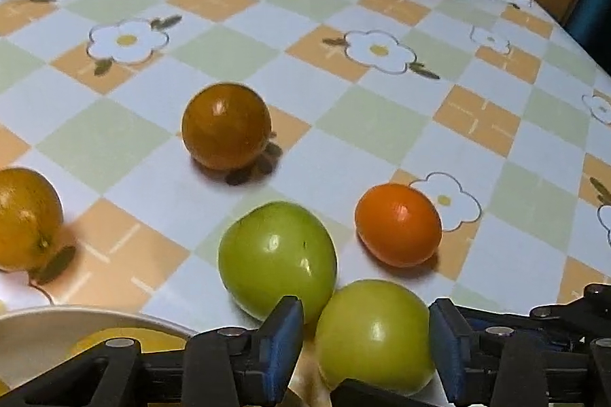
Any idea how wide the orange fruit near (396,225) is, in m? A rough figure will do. Maybe 0.04 m.
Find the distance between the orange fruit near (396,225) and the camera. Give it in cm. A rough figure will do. The depth is 22 cm.
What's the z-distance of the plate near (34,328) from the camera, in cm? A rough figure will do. 15 cm or so.
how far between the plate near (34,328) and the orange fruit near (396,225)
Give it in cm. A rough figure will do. Around 15 cm.
